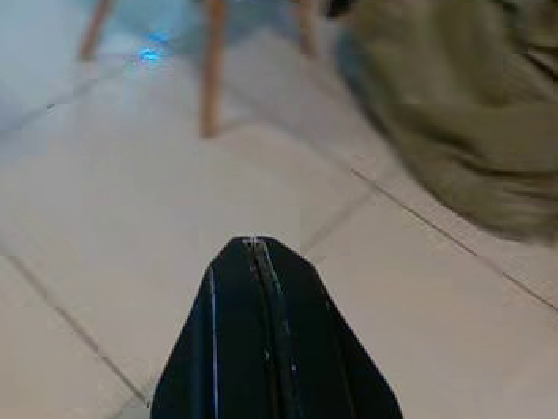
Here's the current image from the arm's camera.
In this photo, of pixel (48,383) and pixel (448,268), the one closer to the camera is pixel (48,383).
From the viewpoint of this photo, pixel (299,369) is 7.7cm away.
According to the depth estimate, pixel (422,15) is 108.0cm from the camera.
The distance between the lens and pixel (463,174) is 108.7cm.
